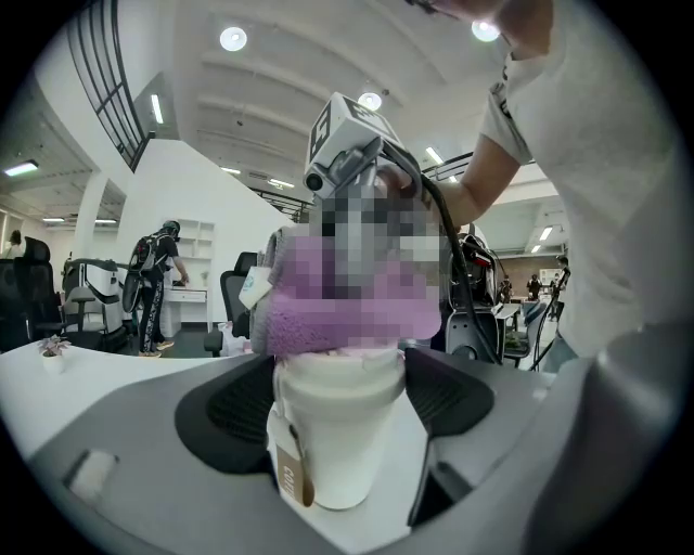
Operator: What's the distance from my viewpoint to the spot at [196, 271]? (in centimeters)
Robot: roughly 226.8 cm
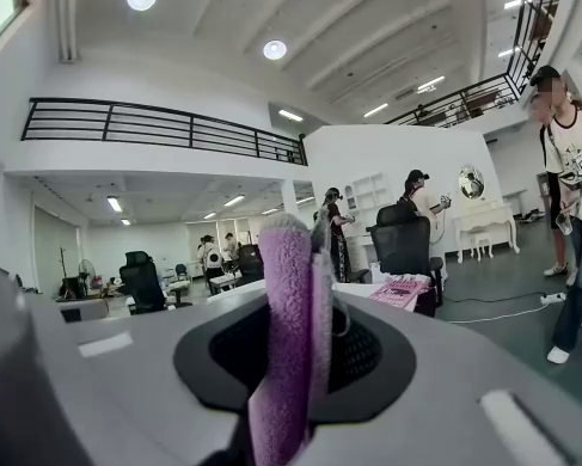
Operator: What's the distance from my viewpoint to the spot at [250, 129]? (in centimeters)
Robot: roughly 387.0 cm
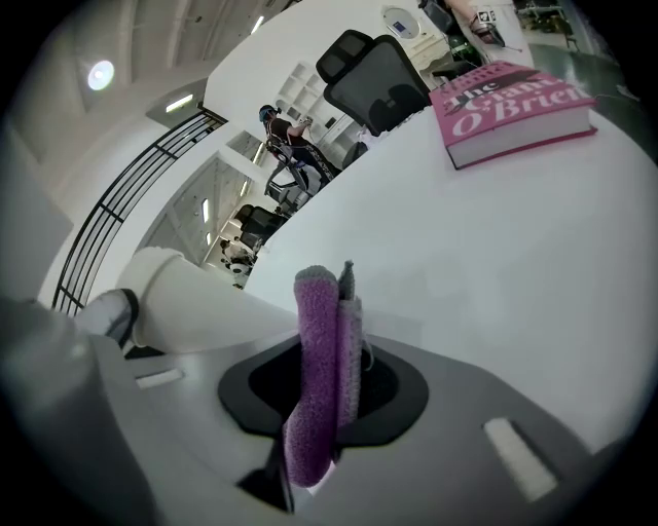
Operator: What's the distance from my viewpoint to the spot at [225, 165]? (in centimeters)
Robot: roughly 348.1 cm
